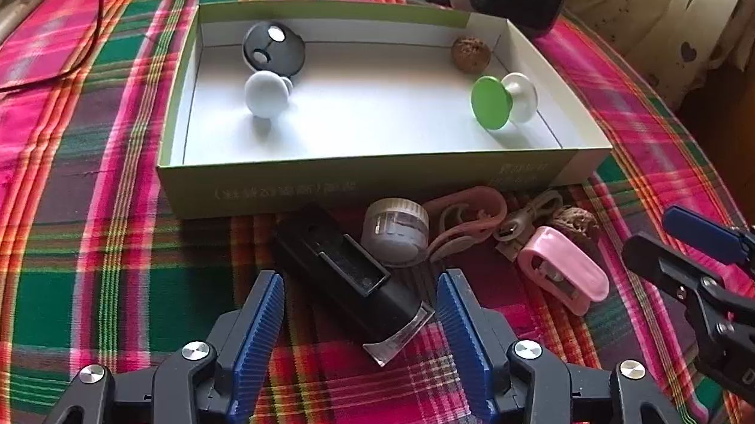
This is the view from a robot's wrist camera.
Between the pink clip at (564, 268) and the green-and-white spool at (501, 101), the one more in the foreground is the pink clip.
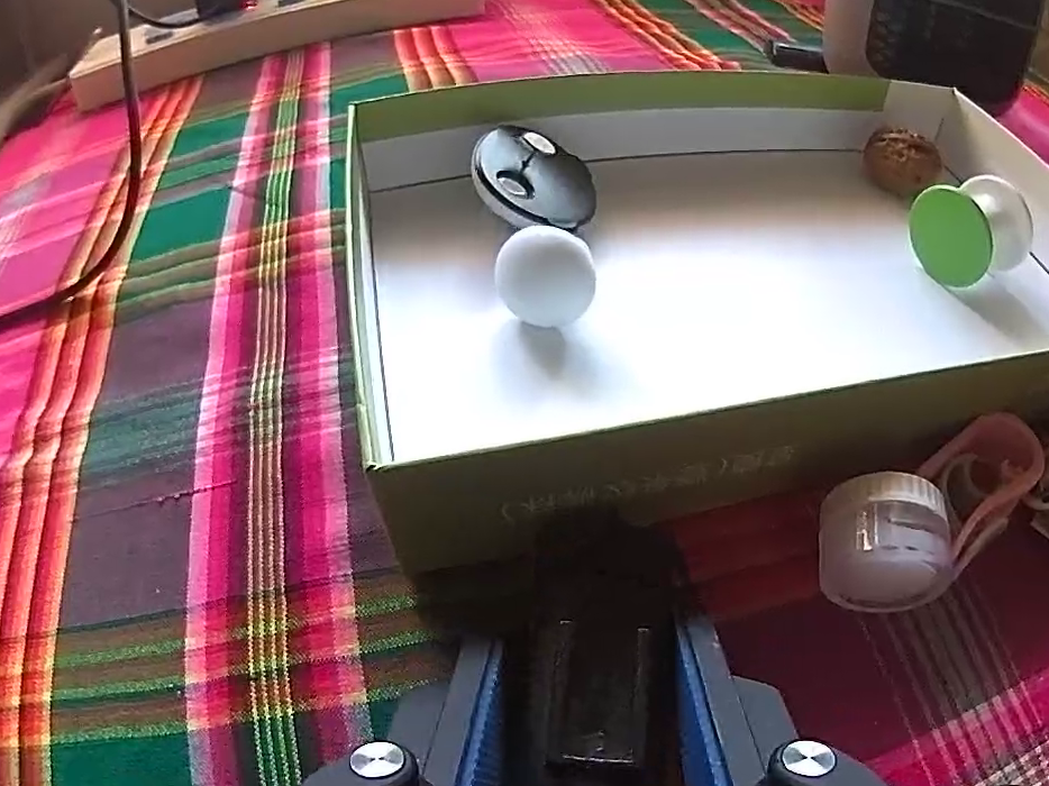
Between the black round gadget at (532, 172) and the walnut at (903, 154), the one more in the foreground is the black round gadget.
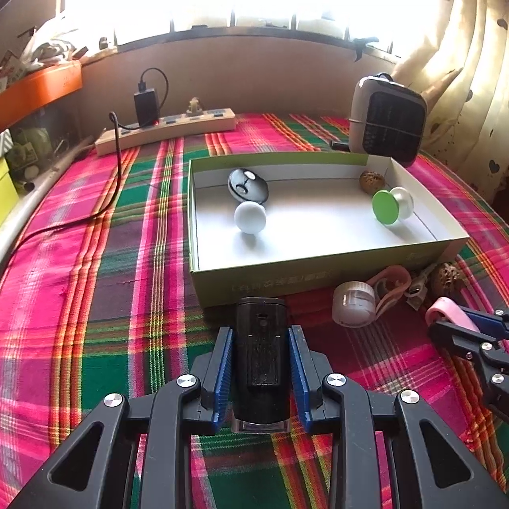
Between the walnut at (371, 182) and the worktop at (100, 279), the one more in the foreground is the worktop.
